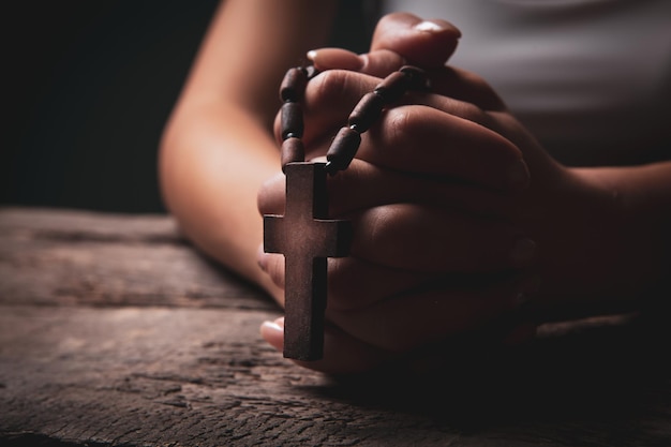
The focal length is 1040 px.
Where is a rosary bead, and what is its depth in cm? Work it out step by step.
Position in the image: (343, 149)
Endpoints: (330, 172), (354, 130)
Apparent span = sqrt((354 - 330)^2 + (172 - 130)^2) = 48 px
Real span: about 1.5 cm
Distance = focal length * real span / apparent span = 1040 * 1.5 / 48 = 32.5 cm
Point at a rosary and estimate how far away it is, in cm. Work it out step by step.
Position in the image: (311, 205)
Endpoints: (285, 355), (390, 74)
Apparent span = sqrt((390 - 285)^2 + (355 - 74)^2) = 300 px
Real span: about 9.6 cm
Distance = focal length * real span / apparent span = 1040 * 9.6 / 300 = 33.3 cm
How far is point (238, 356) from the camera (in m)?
0.421
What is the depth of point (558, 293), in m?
0.399
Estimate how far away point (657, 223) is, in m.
0.413
